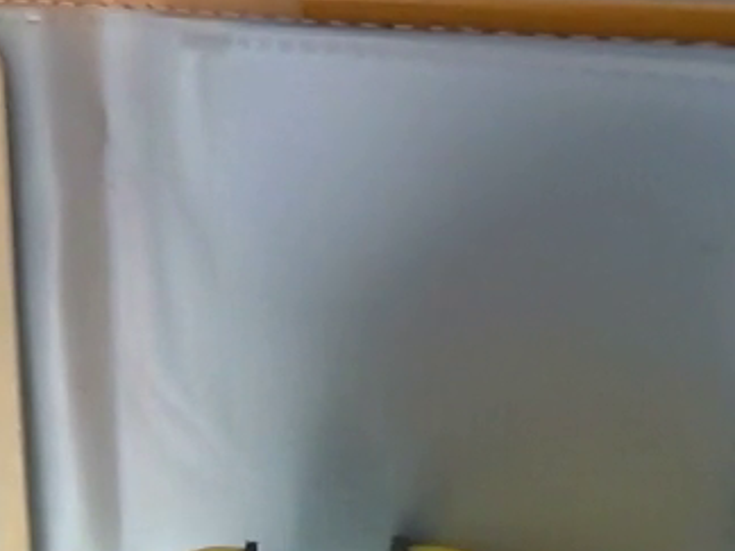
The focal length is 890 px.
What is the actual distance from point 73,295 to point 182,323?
1.5 centimetres

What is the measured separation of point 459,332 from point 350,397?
0.047ft

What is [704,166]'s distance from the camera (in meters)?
0.075

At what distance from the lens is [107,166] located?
9.6 centimetres

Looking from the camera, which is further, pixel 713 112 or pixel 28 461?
pixel 28 461

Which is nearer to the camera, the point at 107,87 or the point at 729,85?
the point at 729,85

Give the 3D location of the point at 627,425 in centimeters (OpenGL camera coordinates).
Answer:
(2.4, -1.4, -8.4)

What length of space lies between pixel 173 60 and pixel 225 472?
0.152 feet

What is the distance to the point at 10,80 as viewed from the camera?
9.6 centimetres

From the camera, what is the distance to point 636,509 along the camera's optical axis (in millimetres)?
86

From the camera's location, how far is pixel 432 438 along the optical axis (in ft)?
0.300

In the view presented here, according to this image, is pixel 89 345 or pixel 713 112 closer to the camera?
pixel 713 112

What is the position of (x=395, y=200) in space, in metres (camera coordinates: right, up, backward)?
(0.003, 0.007, -0.086)

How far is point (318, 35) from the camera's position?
0.275ft

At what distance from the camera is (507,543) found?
0.092 meters

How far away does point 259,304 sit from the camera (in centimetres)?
9.4

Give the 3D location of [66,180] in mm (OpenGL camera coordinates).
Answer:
(-34, 11, -98)

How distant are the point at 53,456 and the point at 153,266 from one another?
0.031m

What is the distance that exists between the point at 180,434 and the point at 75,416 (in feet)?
0.048

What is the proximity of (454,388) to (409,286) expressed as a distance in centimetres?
1.1

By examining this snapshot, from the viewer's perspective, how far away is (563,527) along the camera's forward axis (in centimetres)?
8.9
